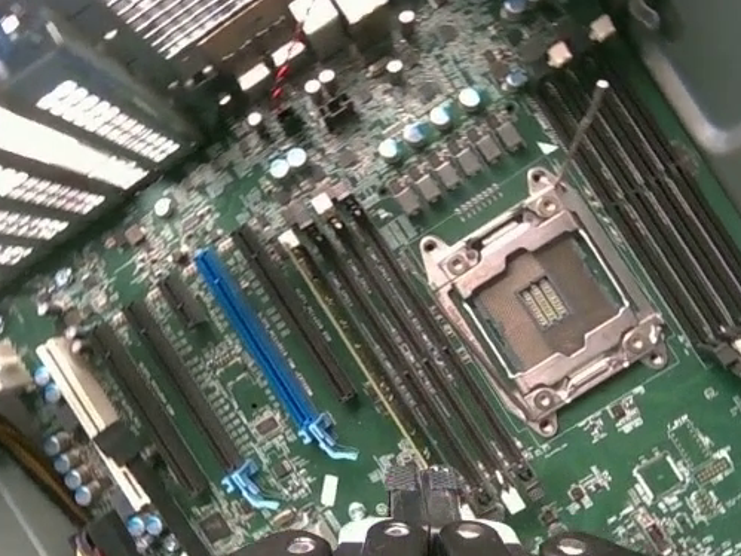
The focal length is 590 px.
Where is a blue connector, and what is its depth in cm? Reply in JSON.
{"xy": [314, 424], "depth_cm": 25.5}
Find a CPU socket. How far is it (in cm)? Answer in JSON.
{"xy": [548, 308], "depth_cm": 25.9}
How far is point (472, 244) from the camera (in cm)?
26.0
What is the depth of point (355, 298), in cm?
26.2
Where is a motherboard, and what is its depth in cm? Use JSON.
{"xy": [386, 280], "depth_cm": 26.5}
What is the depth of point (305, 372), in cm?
27.0
